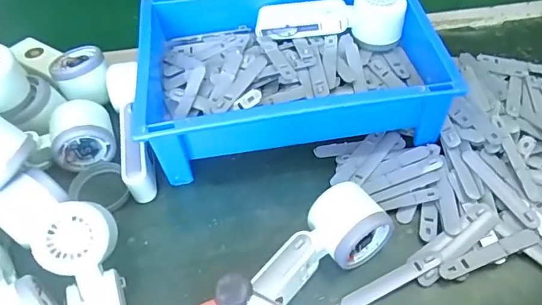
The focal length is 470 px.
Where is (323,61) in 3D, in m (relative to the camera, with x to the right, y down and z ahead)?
(0.056, -0.095, 0.489)

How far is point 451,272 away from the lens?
38.8 cm

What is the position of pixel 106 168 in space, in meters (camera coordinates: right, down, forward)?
(-0.170, 0.016, 0.501)

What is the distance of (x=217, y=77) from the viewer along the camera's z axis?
0.48 metres

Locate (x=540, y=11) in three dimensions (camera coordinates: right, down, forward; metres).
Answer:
(0.373, -0.196, 0.620)

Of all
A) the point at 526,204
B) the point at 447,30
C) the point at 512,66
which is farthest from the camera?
the point at 447,30

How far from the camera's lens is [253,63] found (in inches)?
19.55

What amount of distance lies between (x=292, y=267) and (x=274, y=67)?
8.35 inches

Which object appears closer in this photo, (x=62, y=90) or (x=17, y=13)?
(x=62, y=90)

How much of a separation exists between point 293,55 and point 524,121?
0.25 meters

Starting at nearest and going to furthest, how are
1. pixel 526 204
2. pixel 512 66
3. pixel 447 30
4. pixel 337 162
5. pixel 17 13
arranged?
pixel 526 204 < pixel 337 162 < pixel 512 66 < pixel 447 30 < pixel 17 13

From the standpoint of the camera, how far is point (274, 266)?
0.37 m

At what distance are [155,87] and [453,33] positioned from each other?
38.6cm

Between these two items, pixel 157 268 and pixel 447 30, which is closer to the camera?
pixel 157 268

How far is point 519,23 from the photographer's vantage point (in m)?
0.61

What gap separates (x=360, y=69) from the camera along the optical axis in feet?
1.59

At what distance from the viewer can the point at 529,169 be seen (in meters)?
0.44

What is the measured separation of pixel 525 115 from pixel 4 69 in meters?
0.52

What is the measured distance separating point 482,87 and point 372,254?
238 millimetres

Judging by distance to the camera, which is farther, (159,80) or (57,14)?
(57,14)

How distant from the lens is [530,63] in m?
0.56

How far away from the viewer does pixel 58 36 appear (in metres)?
0.91

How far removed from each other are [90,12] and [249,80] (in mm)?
563
